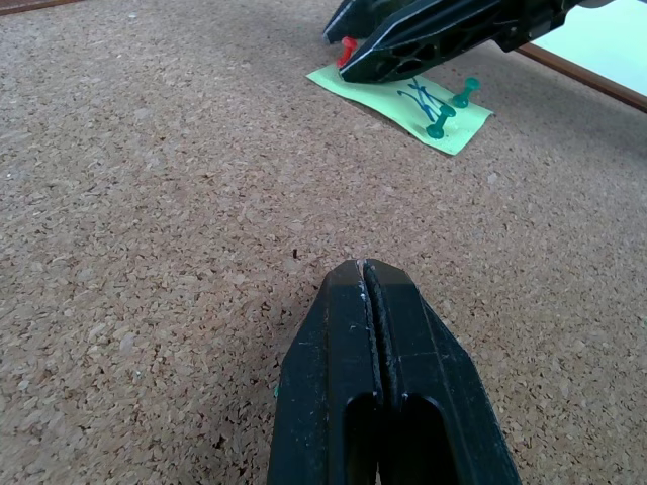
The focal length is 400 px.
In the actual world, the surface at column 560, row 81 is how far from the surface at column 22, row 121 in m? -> 0.258 meters
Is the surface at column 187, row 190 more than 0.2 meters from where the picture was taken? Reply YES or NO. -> NO
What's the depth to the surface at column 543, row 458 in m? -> 0.092 meters
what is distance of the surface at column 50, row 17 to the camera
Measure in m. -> 0.159 meters
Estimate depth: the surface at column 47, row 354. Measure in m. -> 0.082 meters
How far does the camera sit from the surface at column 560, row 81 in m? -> 0.227 meters
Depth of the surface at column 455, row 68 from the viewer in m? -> 0.207 meters
